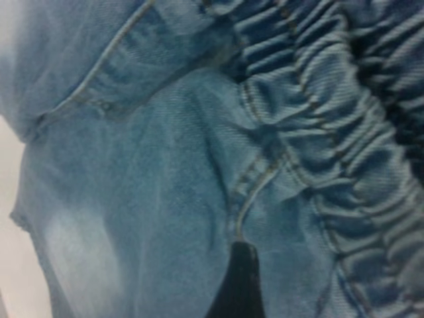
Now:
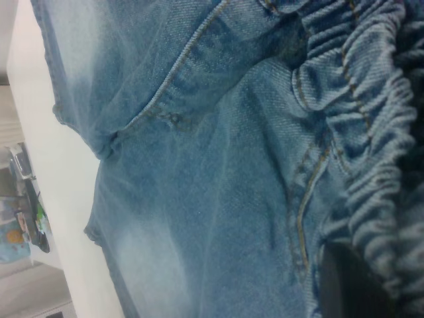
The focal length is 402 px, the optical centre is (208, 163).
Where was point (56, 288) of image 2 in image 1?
out of view
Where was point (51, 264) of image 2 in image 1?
out of view
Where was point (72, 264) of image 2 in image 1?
out of view
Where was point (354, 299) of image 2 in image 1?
on the gripper
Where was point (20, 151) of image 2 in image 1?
out of view
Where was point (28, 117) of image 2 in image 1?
out of view
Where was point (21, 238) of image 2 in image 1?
out of view
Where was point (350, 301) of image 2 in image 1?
on the gripper
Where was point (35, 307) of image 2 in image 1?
out of view
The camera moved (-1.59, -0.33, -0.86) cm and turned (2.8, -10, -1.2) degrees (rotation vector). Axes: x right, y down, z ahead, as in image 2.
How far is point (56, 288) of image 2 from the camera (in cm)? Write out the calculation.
Match in image 1: out of view, so can't triangulate
Depth ~ 322.8 cm
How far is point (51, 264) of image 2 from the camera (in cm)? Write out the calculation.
Match in image 1: out of view, so can't triangulate
Depth ~ 202.2 cm
